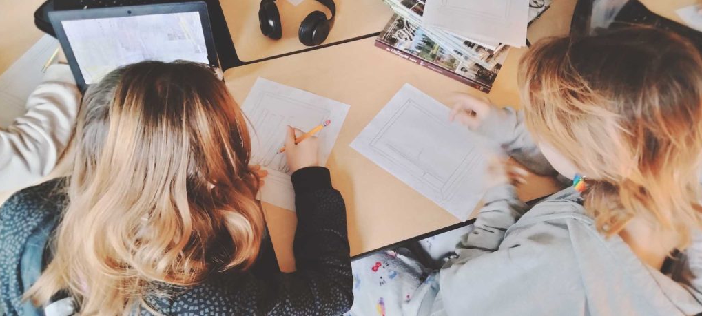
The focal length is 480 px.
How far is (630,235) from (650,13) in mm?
622

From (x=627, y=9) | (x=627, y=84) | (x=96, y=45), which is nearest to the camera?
(x=627, y=84)

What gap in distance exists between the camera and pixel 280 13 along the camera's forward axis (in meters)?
1.18

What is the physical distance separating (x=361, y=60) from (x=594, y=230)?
24.3 inches

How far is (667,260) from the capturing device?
31.3 inches

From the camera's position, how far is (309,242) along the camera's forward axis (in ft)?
2.90

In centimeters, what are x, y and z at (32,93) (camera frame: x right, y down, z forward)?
(-67, -14, 101)

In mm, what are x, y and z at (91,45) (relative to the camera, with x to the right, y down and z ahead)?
(-519, -224, 952)

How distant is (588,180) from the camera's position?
831 millimetres

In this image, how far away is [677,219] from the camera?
28.7 inches

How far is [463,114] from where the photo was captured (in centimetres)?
103

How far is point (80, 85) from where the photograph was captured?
100 centimetres

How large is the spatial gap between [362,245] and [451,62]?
48cm

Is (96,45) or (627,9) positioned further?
(627,9)

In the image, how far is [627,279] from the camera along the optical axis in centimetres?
74

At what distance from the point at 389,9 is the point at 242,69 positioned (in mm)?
406

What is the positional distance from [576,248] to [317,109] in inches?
22.6

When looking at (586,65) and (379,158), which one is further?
(379,158)

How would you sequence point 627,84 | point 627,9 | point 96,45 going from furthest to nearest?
1. point 627,9
2. point 96,45
3. point 627,84

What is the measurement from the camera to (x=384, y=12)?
47.5 inches

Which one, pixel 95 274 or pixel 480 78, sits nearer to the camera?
pixel 95 274

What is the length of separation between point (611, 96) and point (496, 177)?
323 mm

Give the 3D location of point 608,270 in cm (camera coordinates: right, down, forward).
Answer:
(40, 18, 75)
